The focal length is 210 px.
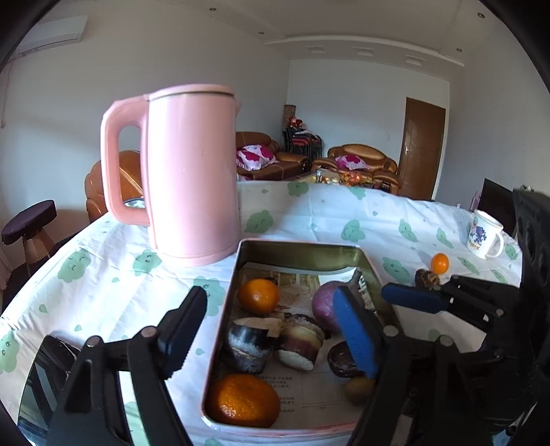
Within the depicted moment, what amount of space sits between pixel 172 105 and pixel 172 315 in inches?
8.29

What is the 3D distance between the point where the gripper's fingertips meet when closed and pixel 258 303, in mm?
66

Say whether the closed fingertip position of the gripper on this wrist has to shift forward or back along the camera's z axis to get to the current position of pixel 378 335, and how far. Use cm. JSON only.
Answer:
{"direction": "back", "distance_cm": 5.4}

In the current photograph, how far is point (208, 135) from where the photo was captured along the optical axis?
0.700 ft

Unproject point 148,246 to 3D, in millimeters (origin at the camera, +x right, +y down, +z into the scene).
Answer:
(-192, 18, 297)

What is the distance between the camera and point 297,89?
384.5 cm

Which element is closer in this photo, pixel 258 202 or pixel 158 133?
pixel 158 133

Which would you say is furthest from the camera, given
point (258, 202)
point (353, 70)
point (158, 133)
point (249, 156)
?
point (353, 70)

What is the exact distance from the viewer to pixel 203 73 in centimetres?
216.3

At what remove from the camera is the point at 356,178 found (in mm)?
2023

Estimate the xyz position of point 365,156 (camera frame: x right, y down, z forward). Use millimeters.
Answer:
(1760, -1436, 3359)

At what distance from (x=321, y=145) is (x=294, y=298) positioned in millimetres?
4484

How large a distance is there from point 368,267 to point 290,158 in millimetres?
3456

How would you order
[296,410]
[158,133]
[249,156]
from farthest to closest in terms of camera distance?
1. [249,156]
2. [158,133]
3. [296,410]

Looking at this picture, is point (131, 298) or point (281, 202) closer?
point (131, 298)

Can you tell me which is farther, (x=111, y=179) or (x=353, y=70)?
(x=353, y=70)

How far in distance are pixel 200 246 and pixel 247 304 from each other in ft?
0.37

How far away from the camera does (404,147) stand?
3.27 m

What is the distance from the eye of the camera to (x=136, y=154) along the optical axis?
1.05m

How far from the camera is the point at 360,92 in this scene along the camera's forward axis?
3.24m

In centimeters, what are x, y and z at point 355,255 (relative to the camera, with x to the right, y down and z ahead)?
(10.9, 2.6, 24.7)

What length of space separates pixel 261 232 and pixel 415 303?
0.27 metres

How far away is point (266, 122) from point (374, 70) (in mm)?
2609

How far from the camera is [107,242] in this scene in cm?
26.1

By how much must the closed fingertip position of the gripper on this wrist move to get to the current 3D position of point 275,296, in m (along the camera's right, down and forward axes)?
(0.007, 0.024, 0.064)

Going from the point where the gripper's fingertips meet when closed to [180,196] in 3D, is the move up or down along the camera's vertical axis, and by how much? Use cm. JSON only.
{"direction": "up", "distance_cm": 8.0}

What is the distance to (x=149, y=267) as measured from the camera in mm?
253
